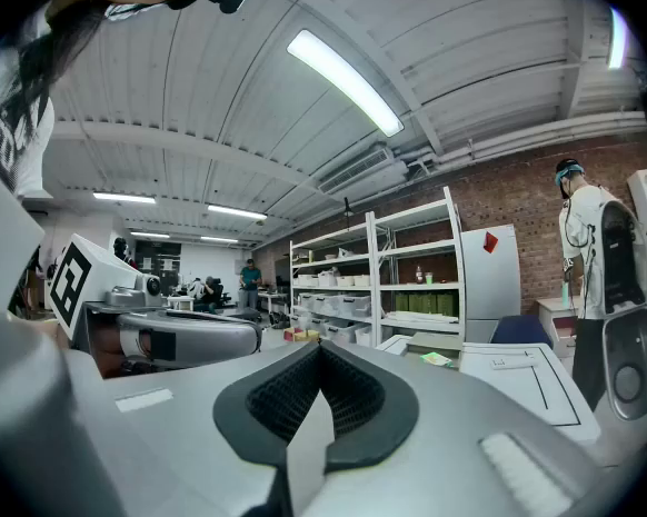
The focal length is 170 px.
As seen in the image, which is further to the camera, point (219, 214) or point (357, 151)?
point (219, 214)

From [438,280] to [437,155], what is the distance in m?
1.697

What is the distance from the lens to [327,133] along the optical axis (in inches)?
71.70

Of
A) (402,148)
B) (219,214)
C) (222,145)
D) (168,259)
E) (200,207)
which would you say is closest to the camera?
(222,145)

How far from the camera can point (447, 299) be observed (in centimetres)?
160.1

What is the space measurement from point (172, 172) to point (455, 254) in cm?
443.6

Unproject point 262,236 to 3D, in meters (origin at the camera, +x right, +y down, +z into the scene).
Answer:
(-2.211, -0.813, 5.887)

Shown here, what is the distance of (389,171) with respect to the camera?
2.105 meters

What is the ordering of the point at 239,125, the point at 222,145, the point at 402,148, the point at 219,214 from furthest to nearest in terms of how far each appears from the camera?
1. the point at 219,214
2. the point at 402,148
3. the point at 222,145
4. the point at 239,125

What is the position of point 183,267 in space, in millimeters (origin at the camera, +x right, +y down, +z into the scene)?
(-5178, 337, 5156)

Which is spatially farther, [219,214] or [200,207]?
[219,214]

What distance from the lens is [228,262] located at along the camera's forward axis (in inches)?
243.18

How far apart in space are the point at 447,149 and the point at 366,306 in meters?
2.514

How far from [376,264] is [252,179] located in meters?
2.484

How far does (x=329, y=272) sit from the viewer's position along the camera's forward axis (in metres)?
2.752

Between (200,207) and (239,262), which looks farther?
(239,262)

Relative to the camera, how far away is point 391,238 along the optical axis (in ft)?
8.314

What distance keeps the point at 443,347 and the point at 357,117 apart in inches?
87.44

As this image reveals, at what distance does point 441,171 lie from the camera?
1.911 meters

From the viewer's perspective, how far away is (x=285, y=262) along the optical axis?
13.751ft

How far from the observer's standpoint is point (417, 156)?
6.171 ft

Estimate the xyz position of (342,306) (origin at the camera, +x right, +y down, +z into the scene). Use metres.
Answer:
(0.272, 0.667, 2.286)

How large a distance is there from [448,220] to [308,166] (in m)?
2.221
